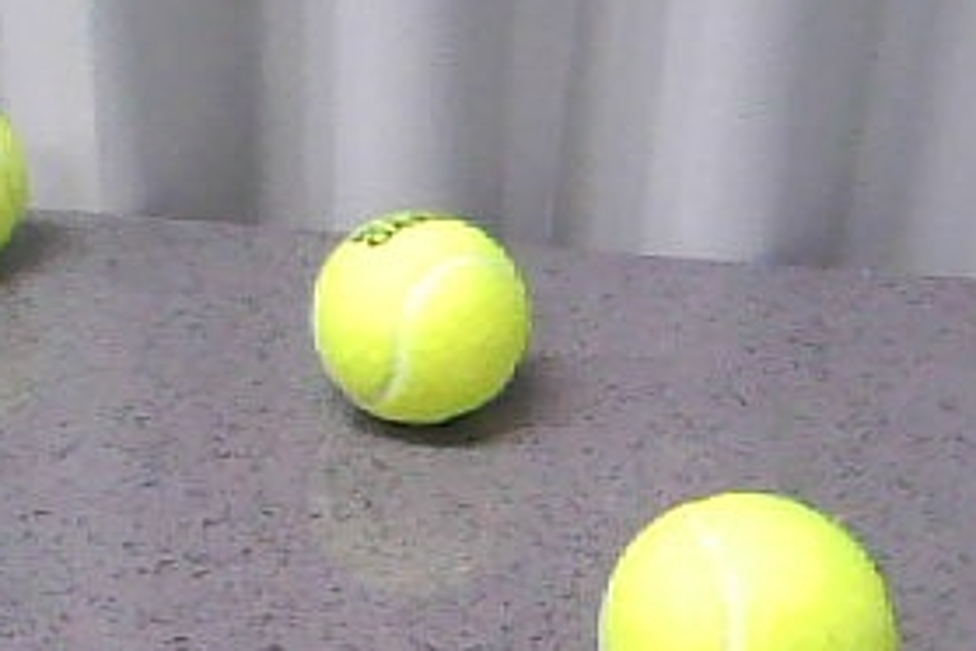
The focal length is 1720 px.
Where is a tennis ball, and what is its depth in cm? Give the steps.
Location: (750, 642)
Edge pixels: (599, 640), (897, 640)
Apparent span = 897 − 599 = 298 px
Physical span ≈ 6.6 cm
Depth = focal length × physical span ÷ apparent span = 1720 × 6.6 ÷ 298 = 38.1 cm
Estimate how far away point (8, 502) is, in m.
0.49
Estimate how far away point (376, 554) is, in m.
0.48
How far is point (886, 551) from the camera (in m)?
0.49
